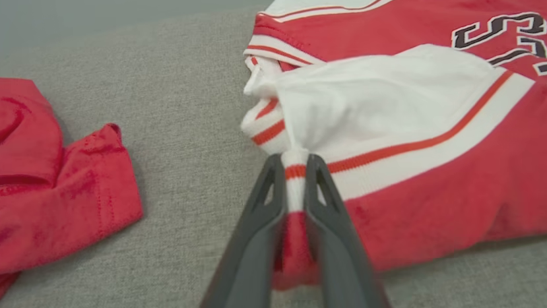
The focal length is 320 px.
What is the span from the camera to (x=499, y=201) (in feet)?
0.43

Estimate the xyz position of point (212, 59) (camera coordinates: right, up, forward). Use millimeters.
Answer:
(-49, 77, 261)

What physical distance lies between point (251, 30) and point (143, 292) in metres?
0.23

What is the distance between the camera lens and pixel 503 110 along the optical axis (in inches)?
6.23

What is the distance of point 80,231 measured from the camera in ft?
0.49

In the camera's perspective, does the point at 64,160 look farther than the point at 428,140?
Yes

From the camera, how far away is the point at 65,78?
0.28 metres

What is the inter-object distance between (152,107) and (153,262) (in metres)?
0.12

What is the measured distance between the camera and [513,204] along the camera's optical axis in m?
0.13

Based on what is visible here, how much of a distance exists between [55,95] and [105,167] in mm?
133

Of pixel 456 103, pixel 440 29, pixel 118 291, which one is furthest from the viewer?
pixel 440 29

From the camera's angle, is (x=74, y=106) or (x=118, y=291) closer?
(x=118, y=291)

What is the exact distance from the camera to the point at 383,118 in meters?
0.15

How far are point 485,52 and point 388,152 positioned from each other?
12.7cm

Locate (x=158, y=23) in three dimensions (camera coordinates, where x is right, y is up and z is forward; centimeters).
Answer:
(-12.3, 14.1, 34.7)

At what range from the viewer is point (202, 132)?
19.9cm

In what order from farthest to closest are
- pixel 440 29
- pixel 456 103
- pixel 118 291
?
1. pixel 440 29
2. pixel 456 103
3. pixel 118 291

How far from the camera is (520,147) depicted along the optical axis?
147mm

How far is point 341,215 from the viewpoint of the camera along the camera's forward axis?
0.08 metres

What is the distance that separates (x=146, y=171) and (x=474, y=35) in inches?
9.34

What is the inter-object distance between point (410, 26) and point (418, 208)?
175 mm

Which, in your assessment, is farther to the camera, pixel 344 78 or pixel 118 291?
pixel 344 78

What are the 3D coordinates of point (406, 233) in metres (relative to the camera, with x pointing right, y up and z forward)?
(0.053, -0.032, 0.126)
